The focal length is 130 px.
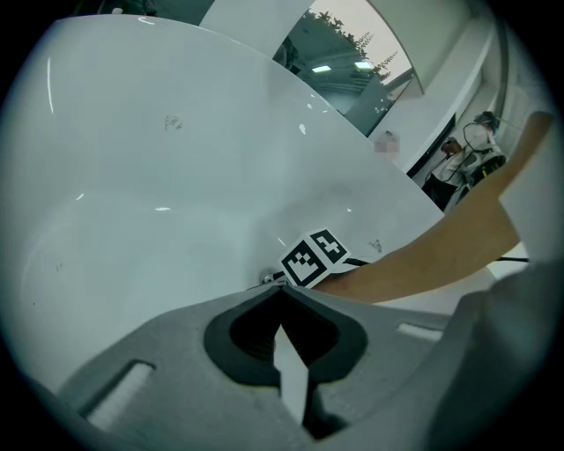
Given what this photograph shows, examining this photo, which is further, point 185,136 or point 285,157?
point 285,157

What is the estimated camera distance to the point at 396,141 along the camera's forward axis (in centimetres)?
50.8

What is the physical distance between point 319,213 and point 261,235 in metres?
0.198

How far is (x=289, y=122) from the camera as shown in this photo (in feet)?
0.896

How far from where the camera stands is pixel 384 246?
0.989 ft

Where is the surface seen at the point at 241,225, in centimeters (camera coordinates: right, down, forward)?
(-12.7, 0.2, 40.5)

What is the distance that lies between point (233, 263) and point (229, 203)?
6.88 inches

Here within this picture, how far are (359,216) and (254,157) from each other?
1.089 ft

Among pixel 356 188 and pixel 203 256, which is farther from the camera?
pixel 356 188

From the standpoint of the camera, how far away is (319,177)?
14.41 inches

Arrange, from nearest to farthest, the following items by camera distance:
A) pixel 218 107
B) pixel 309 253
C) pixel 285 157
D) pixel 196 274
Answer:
1. pixel 309 253
2. pixel 218 107
3. pixel 196 274
4. pixel 285 157

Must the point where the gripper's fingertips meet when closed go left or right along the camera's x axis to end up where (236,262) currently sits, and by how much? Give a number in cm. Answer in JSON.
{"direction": "left", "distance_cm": 13.6}

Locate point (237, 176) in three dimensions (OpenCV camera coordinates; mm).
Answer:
(-120, -127, 334)

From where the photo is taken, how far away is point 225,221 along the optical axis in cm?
38.0

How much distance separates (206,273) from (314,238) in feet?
0.918

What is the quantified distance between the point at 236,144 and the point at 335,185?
0.289 m

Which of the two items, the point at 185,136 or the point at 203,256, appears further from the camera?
the point at 203,256

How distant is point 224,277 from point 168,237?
176 mm

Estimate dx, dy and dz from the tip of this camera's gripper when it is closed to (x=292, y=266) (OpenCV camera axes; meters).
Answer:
(0.006, 0.007, 0.075)

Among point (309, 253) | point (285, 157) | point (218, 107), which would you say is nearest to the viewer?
point (309, 253)

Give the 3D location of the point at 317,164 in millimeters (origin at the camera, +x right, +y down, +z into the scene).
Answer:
(98, -168, 347)

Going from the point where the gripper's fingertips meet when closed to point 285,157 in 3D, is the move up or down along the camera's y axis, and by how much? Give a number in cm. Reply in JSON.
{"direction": "up", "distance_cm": 23.1}

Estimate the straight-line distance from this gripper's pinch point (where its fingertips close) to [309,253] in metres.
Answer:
0.072

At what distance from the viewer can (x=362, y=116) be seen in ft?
2.253

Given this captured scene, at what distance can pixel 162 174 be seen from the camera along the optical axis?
0.254 meters

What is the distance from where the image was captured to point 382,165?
312 mm

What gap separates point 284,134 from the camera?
290 mm
